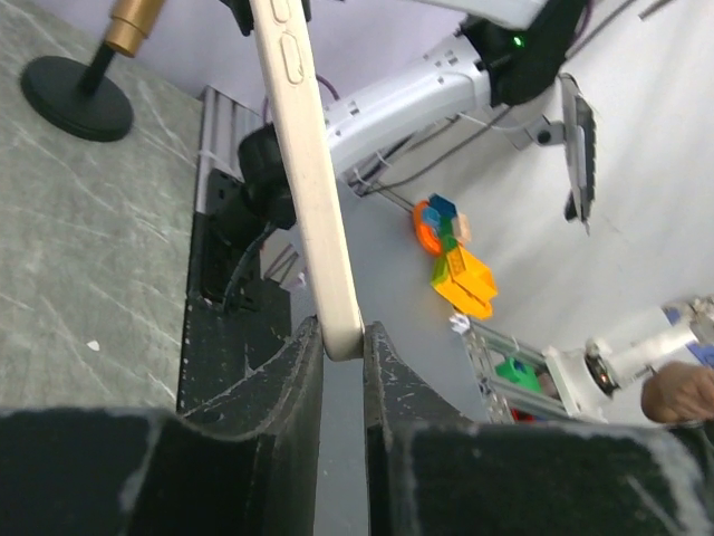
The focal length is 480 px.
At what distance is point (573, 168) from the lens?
0.676 m

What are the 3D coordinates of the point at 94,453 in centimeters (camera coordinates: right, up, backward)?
(-1.8, -1.3, -3.3)

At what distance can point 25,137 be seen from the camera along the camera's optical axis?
0.454 m

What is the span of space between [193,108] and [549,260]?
1.213 metres

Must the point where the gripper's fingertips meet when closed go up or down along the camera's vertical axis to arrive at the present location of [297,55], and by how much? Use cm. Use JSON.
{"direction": "up", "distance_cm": 7.1}

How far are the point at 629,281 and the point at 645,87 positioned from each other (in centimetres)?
89.0

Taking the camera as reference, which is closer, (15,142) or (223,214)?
(15,142)

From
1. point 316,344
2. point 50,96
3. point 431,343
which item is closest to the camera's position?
point 316,344

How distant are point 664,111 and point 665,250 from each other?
0.675m

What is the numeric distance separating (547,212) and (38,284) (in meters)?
1.244

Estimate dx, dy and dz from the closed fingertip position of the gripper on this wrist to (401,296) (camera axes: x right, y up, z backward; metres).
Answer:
(0.075, -0.028, -0.629)

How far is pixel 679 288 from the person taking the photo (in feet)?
6.103

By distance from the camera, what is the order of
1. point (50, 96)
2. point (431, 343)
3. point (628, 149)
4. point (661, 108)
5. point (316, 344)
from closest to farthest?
point (316, 344), point (50, 96), point (431, 343), point (661, 108), point (628, 149)

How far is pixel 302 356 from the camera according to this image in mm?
108

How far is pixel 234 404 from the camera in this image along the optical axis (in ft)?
0.265

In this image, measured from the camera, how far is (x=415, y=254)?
0.907 meters

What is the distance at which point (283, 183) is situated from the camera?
477 mm

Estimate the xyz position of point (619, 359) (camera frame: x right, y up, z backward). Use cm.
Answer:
(54.2, -18.8, -97.6)

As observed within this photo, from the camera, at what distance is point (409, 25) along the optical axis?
704mm

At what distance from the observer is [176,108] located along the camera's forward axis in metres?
0.649

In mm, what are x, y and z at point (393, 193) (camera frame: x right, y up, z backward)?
(74, 149, -975)

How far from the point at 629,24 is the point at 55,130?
100.5 centimetres

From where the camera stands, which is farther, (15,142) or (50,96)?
(50,96)

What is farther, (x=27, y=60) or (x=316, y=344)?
(x=27, y=60)

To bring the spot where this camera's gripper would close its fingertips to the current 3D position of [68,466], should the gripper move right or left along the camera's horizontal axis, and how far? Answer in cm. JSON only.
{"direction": "left", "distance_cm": 1.6}

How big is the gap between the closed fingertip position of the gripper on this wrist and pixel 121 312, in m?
0.339

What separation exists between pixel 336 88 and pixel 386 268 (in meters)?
0.298
